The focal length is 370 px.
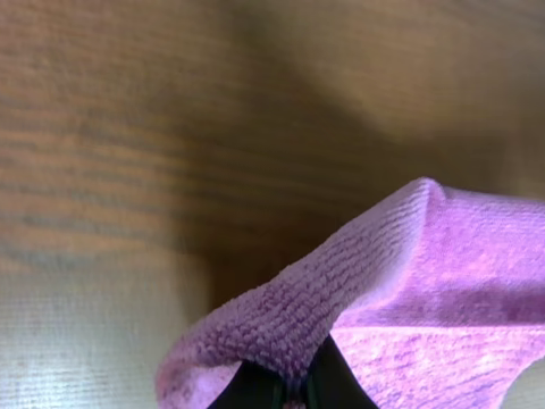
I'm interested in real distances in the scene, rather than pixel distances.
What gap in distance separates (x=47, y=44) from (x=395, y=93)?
215 mm

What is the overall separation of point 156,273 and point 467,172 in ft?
0.766

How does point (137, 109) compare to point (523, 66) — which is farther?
point (523, 66)

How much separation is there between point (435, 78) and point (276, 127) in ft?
0.445

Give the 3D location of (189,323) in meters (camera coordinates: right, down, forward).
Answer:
(-0.047, 0.067, 0.209)

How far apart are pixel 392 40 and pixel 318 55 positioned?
62 millimetres

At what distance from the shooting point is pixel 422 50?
0.270 metres

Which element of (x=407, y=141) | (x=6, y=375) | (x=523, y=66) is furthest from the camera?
(x=523, y=66)

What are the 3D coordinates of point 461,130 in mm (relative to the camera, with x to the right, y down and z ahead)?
(146, -58, 277)

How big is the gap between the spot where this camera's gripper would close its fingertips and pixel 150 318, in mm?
132

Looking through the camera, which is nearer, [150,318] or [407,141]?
[150,318]

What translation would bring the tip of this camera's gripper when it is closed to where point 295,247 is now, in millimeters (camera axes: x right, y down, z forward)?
(11, -7, 136)

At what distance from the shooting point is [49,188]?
19.3cm

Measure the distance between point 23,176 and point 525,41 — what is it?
0.382 meters

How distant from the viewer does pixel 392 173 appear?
255mm

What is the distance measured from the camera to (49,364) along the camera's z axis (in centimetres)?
18.8

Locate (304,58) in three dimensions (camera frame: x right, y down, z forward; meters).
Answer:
(0.021, -0.096, 0.240)

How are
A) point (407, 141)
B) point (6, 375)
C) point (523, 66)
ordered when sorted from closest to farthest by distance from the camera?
point (6, 375) < point (407, 141) < point (523, 66)

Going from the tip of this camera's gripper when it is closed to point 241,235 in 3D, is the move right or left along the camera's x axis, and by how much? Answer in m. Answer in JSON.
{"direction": "left", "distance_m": 0.022}

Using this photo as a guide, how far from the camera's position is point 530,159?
0.297m

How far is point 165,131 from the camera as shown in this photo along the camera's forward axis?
0.695 feet

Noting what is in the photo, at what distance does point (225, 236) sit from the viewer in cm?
21.8

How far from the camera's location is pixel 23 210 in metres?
0.189

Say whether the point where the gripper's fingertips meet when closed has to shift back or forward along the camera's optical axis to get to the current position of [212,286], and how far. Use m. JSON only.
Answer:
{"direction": "forward", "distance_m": 0.119}

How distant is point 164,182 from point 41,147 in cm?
6.2

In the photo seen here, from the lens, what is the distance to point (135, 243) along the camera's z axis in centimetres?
20.4

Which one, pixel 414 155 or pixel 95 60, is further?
pixel 414 155
